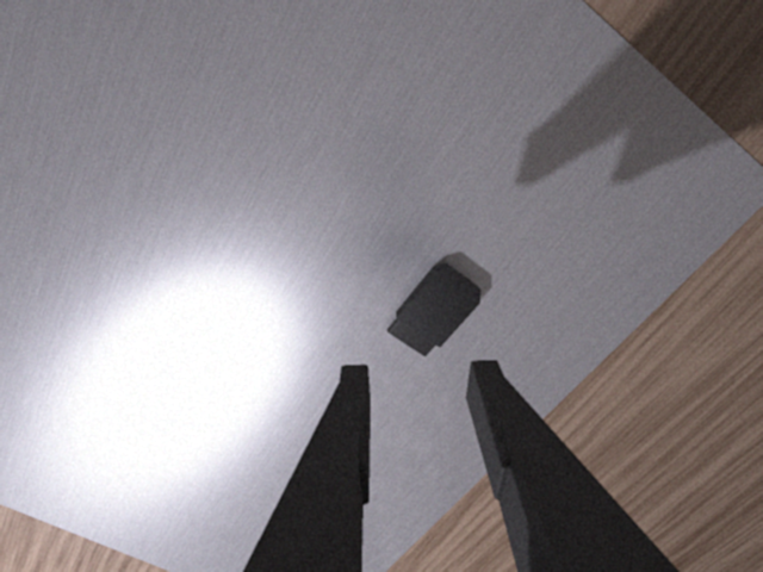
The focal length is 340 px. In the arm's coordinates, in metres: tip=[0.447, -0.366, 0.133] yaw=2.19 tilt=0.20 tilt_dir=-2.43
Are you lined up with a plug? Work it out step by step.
Plug: pixel (435, 309)
Where the gripper would land: (405, 293)
Error right in the image ≈ 0.015 m
Error up in the image ≈ -0.005 m
Image right, in the arm's axes = (cos(yaw), sin(yaw)) = (cos(2.19), sin(2.19)) = (-0.580, 0.814)
Image up, in the arm's axes = (-sin(yaw), cos(yaw)) = (-0.814, -0.580)
Move = error right · image right + error up · image up = 0.015 · (-0.580, 0.814) + (-0.005) · (-0.814, -0.580) = (-0.005, 0.015) m
Target = tip + move = (0.447, -0.366) + (-0.005, 0.015) = (0.442, -0.351) m
Length of the move = √((-0.005)² + 0.015²) = 0.016 m
Lined up (within 0.02 m)? 0.016 < 0.02, so yes
